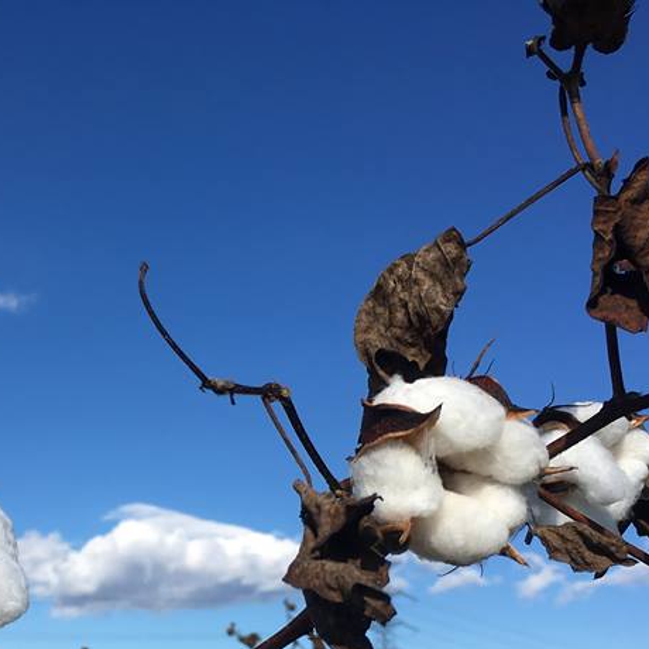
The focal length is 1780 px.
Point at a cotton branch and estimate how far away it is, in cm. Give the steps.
Pixel: (239, 388)
Opposite edges: (137, 292), (337, 478)
Apparent span = √((337 - 137)² + (478 - 292)²) = 273 px
Physical span ≈ 8.3 cm
Distance = focal length · physical span / apparent span = 1780 · 8.3 / 273 = 54.1 cm
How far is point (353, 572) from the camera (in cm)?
48.5
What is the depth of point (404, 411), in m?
0.518
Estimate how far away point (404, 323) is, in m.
0.542
